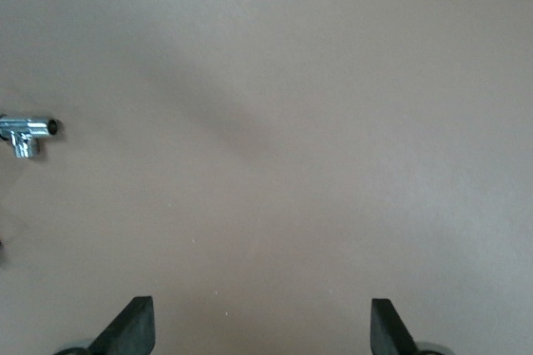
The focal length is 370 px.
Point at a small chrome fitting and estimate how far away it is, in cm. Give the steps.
Location: (21, 132)
Endpoints: (17, 156), (20, 115)
Size in pixels = sqrt((20 - 17)^2 + (156 - 115)^2) = 41 px
Actual size: about 3.7 cm
Distance = focal length * actual size / size in pixels = 370 * 3.7 / 41 = 33.4 cm
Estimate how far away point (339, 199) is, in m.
0.350
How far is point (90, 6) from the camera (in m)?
0.322
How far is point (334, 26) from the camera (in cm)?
31.9
